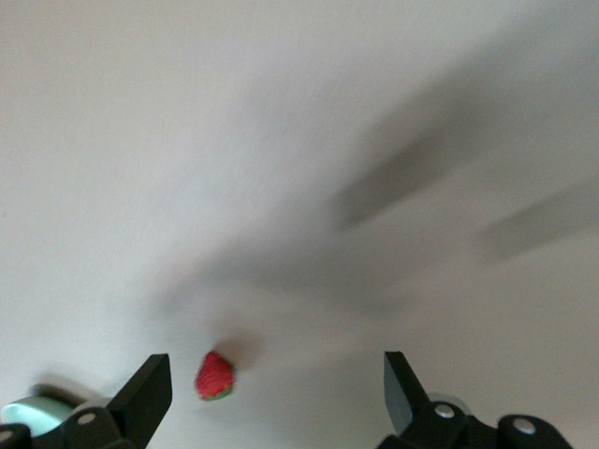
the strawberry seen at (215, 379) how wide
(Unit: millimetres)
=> Roughly 30 mm.
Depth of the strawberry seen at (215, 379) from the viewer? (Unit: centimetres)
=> Estimated at 29.4 cm.
